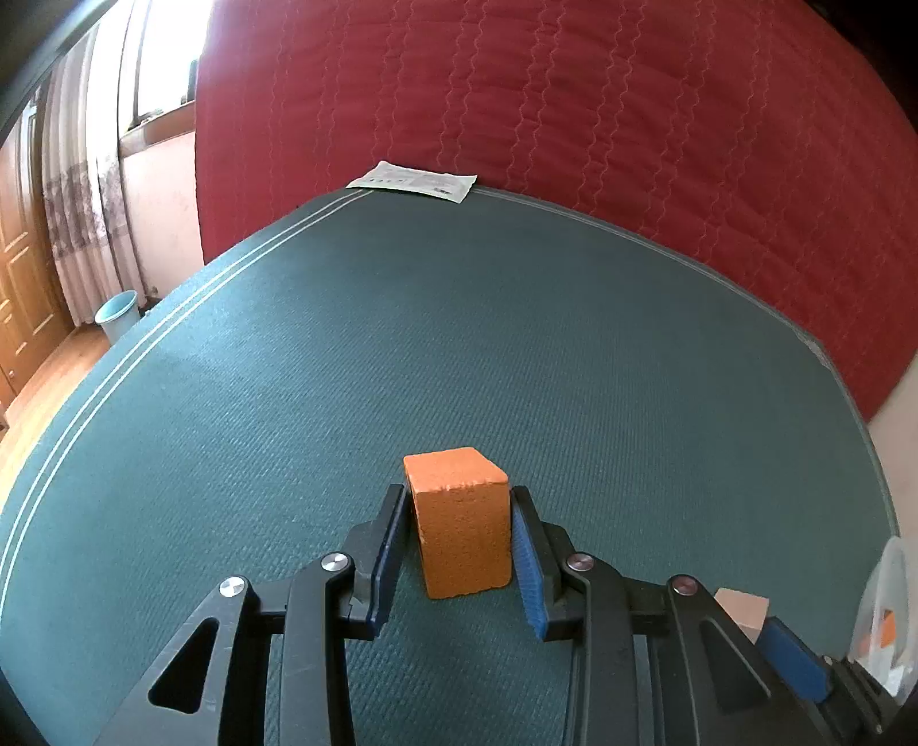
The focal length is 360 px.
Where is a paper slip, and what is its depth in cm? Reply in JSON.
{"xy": [451, 187], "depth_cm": 38.7}
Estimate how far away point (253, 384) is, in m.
0.163
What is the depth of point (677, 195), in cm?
36.4
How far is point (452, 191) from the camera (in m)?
0.380
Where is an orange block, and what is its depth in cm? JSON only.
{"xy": [460, 493], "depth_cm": 10.7}
